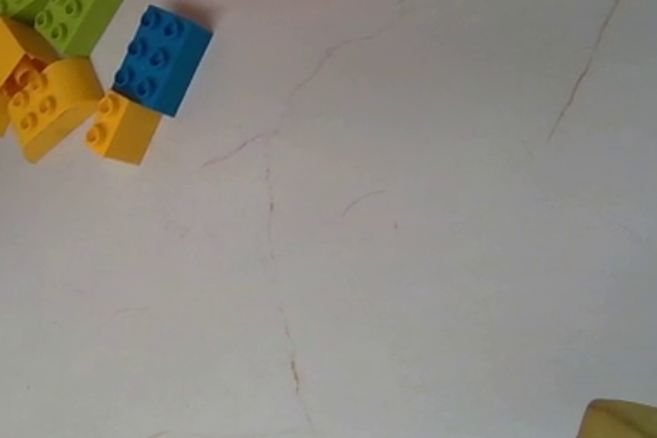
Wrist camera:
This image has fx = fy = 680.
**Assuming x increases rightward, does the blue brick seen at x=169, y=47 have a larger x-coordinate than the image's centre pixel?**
no

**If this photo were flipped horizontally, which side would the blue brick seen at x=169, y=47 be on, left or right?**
right

